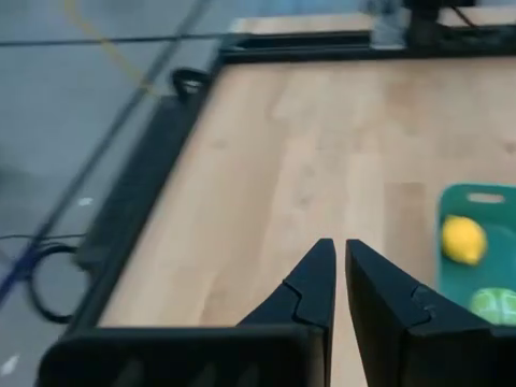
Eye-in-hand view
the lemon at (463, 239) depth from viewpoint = 13.1in.
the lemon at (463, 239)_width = 1.6in.
